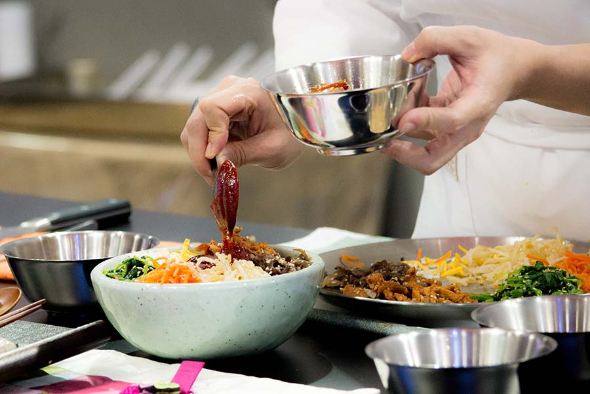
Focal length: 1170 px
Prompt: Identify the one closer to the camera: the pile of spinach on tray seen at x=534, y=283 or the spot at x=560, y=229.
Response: pile of spinach on tray seen at x=534, y=283

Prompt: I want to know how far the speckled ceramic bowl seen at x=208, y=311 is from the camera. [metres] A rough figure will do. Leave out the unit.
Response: 0.87

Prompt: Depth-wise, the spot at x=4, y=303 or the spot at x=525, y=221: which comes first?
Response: spot at x=4, y=303

